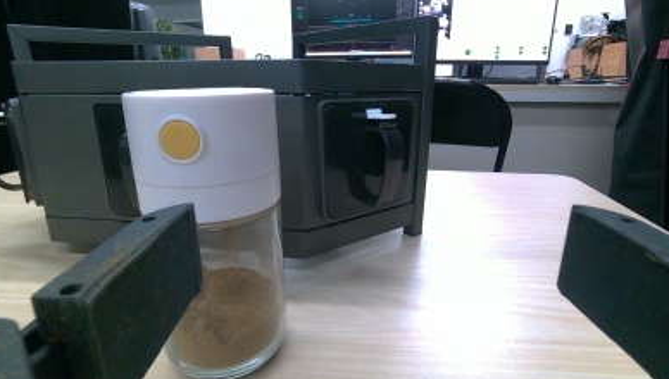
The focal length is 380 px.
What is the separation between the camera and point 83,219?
0.316 metres

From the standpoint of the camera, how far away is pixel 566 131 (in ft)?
4.887

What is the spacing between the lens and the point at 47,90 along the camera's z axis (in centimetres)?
28.8

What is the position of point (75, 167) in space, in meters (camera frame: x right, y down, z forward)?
(-0.206, -0.017, 0.303)

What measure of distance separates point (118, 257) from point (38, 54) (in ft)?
1.484

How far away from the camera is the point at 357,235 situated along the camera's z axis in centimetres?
32.1

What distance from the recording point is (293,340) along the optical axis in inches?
9.08

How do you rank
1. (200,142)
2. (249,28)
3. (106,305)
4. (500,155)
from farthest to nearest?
(249,28)
(500,155)
(200,142)
(106,305)

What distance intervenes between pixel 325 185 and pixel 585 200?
40.2 cm

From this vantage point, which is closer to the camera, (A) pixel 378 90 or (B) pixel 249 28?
(A) pixel 378 90

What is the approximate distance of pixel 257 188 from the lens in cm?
18.3

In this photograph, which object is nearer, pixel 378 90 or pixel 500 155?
pixel 378 90

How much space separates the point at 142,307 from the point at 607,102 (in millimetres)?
1768

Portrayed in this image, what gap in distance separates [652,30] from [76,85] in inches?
56.95

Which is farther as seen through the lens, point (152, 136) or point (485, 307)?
point (485, 307)

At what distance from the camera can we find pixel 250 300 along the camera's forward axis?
0.192 metres

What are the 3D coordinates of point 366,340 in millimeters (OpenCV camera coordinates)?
(20, 93, 230)

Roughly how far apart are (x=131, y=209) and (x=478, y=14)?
1.796 metres

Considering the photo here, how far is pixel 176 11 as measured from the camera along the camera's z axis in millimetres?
4094

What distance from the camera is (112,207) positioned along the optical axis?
305 millimetres

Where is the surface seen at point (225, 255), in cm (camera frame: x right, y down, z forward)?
(-5.3, 3.2, 18.2)

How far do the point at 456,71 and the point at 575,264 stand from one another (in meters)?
1.929

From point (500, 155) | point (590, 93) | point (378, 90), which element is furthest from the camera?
point (590, 93)
